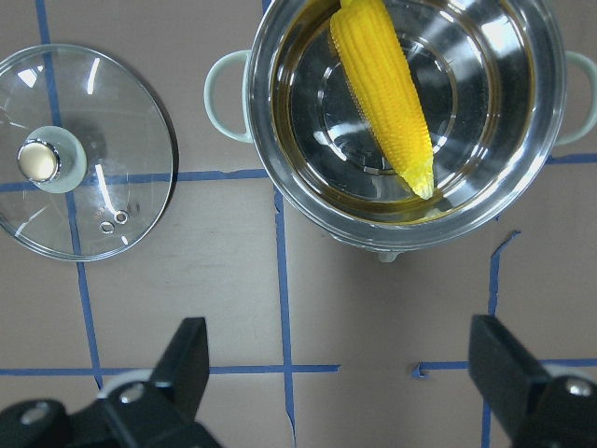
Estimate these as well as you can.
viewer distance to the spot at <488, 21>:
14.0 inches
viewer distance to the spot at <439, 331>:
19.8 inches
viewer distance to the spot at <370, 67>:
13.9 inches
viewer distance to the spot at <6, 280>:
20.4 inches
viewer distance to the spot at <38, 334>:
20.8 inches
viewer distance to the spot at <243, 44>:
17.8 inches
